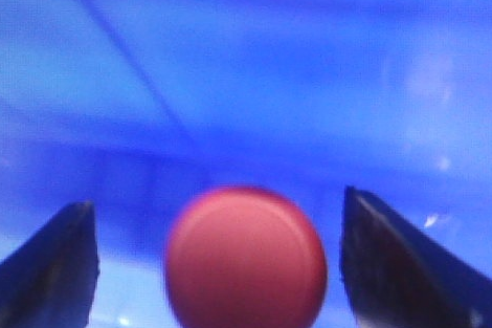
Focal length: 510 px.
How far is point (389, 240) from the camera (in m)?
0.09
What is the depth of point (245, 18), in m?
0.08
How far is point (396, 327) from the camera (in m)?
0.09
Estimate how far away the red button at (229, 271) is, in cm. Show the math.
Real span ≈ 3.6 cm
Endpoints: (164, 271), (327, 271)
Span in pixels = 327 - 164 = 163 px
Distance = focal length × real span / span in pixels = 510 × 3.6 / 163 = 11.3 cm
